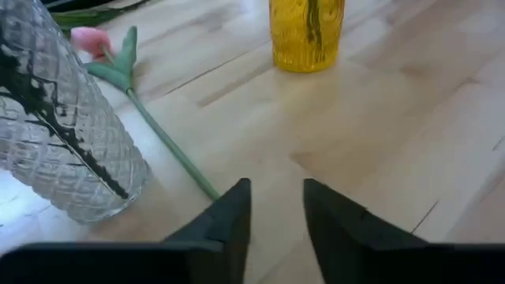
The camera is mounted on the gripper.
Which half of a non-mirrored copy of this photo contains the leaf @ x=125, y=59, right or left?
Answer: Left.
Which direction, right or left, is a sideways-moving arm going if it passes over the yellow vase before the leaf?
Answer: Left.
